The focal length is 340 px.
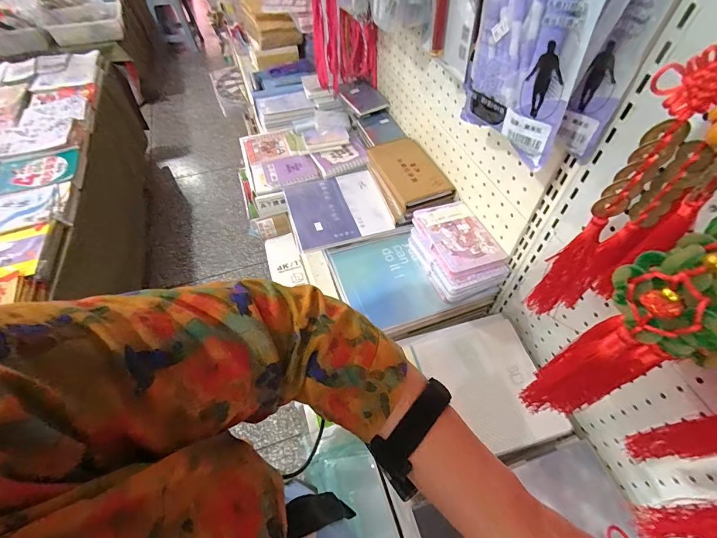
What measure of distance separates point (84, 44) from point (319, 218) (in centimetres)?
238.0

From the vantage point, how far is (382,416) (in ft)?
0.841

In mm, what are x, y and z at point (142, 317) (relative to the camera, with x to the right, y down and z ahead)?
(-123, 28, 195)

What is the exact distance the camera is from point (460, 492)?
246mm

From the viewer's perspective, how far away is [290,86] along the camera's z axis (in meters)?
0.925

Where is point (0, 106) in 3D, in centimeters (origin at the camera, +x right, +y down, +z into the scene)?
(-146.1, -66.4, 140.0)

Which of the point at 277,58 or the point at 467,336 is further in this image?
the point at 277,58

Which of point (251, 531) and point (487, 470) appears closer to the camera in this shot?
point (251, 531)

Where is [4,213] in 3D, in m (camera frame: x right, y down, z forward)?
(-1.107, -0.173, 1.073)

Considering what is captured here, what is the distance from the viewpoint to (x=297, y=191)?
0.727 m

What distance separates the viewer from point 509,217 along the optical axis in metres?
0.514

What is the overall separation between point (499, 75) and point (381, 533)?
2.295 feet

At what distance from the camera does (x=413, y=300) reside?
1.924ft

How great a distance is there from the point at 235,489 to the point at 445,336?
0.408 m

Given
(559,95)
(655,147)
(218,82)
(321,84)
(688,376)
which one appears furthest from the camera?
(218,82)

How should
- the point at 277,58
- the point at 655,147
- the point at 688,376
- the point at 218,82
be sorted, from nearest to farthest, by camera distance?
the point at 655,147 < the point at 688,376 < the point at 277,58 < the point at 218,82

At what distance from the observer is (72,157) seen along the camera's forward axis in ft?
3.990

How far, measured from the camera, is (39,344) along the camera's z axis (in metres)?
0.158

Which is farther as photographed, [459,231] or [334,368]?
[459,231]

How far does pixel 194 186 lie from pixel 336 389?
2.009 metres

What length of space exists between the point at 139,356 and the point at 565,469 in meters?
0.523

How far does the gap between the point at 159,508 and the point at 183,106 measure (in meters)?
2.723

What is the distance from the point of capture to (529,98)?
303 millimetres
